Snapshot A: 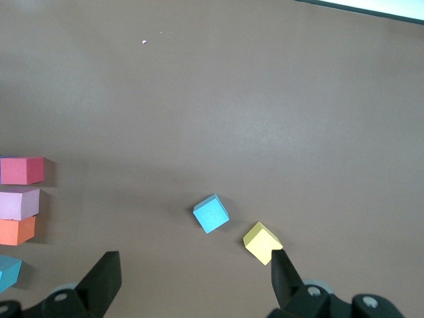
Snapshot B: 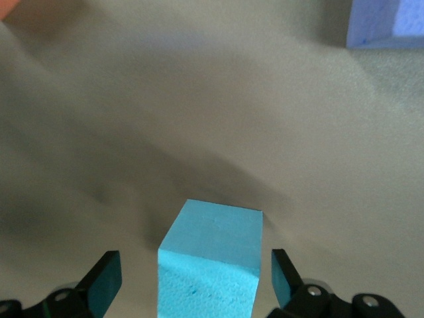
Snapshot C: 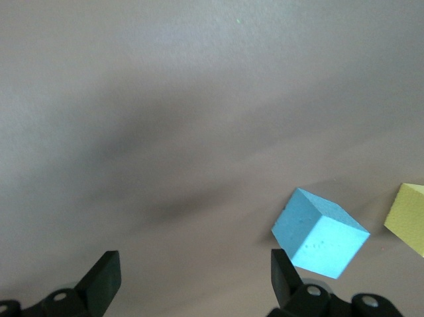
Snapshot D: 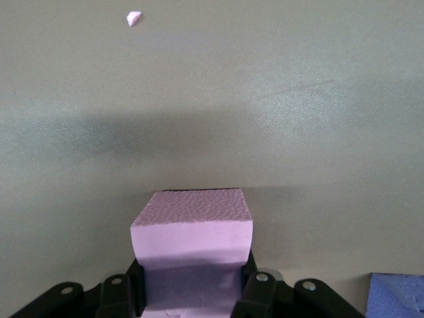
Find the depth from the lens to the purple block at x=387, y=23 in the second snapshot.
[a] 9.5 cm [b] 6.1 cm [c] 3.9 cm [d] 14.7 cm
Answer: a
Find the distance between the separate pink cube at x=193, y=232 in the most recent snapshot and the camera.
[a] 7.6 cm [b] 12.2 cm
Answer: b
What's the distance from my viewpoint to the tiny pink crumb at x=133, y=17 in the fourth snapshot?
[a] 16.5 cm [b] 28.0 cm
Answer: a
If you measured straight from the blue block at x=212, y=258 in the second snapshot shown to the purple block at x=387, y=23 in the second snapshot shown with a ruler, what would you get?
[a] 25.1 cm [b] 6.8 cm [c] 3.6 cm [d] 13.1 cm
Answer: d
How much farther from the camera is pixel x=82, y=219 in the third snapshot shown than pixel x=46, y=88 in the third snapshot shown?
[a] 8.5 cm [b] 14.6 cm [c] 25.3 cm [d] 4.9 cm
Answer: d
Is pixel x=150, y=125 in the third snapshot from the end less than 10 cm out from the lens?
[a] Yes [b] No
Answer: b
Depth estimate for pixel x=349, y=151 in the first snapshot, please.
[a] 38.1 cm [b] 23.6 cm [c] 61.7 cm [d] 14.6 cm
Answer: c
